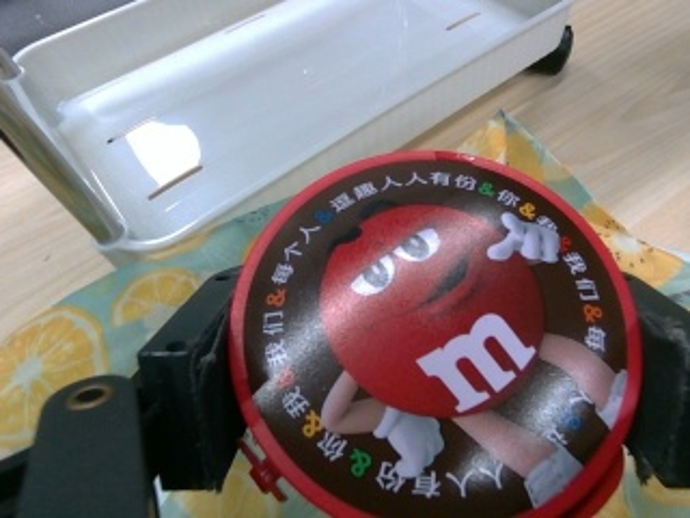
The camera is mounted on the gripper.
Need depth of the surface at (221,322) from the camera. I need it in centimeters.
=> 8 cm
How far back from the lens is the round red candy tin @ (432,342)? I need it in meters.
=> 0.07 m
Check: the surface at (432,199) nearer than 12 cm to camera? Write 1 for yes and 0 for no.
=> 1
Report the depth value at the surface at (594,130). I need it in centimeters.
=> 30 cm
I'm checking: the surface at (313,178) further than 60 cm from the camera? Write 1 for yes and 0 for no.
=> 0
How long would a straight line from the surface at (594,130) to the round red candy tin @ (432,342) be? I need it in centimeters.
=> 30 cm
